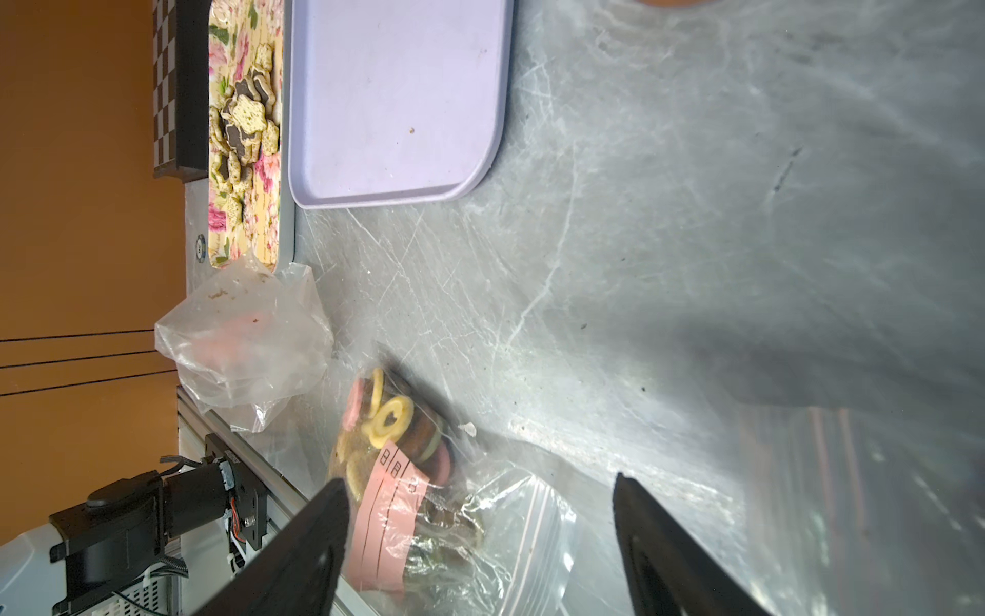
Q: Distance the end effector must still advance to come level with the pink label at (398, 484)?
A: Still 6.3 cm.
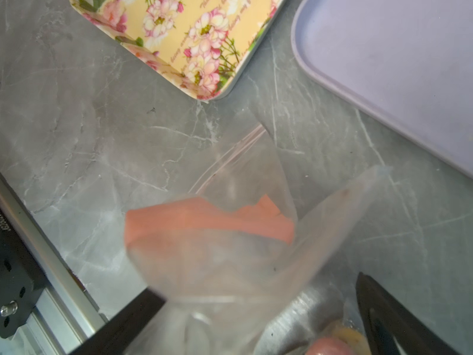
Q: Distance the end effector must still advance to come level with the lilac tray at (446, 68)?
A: Still 7.0 cm.
